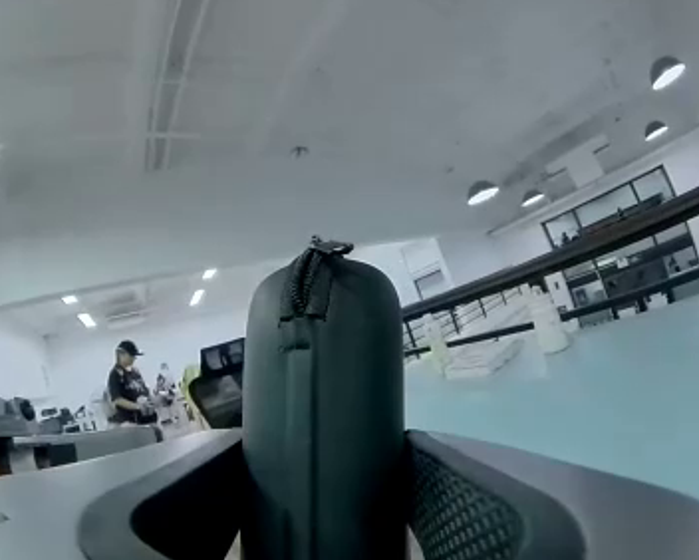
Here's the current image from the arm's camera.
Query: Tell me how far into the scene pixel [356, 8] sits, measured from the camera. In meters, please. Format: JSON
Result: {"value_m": 2.218}
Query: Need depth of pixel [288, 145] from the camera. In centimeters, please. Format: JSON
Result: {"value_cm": 376.2}
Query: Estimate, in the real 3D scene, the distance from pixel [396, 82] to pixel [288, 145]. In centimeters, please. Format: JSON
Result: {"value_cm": 159.3}
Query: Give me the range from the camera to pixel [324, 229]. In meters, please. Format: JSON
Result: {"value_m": 4.346}
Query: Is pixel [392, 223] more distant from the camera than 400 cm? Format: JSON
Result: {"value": true}
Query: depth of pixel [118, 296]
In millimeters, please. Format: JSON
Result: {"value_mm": 5938}
